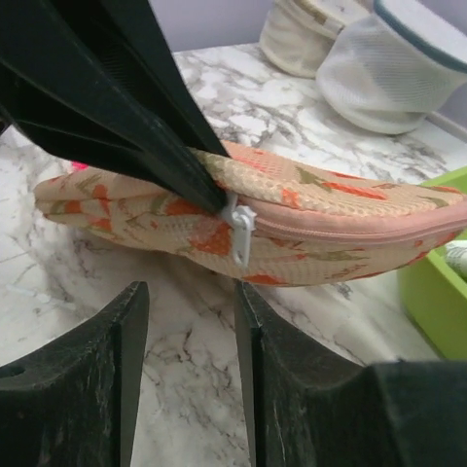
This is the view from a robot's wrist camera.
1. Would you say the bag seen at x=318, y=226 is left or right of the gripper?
right
